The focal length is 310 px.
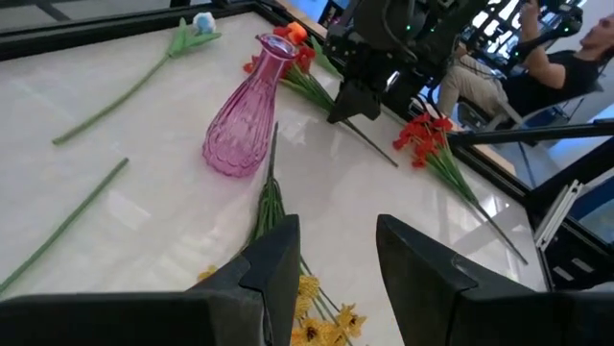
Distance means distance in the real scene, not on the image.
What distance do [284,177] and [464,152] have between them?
46.6 centimetres

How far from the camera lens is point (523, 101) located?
2392mm

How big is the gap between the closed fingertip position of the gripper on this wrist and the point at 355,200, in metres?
0.305

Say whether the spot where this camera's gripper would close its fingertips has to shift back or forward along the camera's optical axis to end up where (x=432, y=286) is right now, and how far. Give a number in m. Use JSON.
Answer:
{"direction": "back", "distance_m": 0.042}

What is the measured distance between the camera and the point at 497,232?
536 mm

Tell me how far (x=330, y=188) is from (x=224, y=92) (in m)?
0.196

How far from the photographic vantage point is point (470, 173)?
643 mm

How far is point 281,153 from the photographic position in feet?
1.318

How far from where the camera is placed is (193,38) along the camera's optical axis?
17.69 inches

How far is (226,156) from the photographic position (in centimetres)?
31.6

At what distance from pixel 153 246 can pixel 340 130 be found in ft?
1.109

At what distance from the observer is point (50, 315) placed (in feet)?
0.116

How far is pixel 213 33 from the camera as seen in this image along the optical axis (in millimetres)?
481

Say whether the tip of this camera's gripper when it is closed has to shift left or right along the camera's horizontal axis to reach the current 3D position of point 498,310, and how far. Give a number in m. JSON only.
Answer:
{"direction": "right", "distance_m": 0.019}

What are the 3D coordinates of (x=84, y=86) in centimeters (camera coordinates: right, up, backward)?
(-23.7, 9.5, -32.3)

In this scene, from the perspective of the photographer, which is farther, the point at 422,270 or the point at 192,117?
the point at 192,117

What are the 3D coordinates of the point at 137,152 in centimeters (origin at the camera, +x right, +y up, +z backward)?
(-16.8, 2.3, -30.2)

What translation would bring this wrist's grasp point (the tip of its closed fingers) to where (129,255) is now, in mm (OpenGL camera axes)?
(-150, -42, -130)

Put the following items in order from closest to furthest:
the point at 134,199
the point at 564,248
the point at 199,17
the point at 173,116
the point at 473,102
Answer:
the point at 134,199, the point at 173,116, the point at 199,17, the point at 564,248, the point at 473,102

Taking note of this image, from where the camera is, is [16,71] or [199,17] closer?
[16,71]

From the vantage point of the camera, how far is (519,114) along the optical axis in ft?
7.911

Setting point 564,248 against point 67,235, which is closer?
point 67,235

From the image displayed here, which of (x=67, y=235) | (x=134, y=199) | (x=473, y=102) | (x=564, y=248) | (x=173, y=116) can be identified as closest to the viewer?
(x=67, y=235)

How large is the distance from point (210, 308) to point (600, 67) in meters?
2.942

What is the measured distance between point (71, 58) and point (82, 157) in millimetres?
144

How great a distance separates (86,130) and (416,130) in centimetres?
49.2

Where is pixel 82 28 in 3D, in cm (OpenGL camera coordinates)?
(-26.2, 17.0, -35.4)
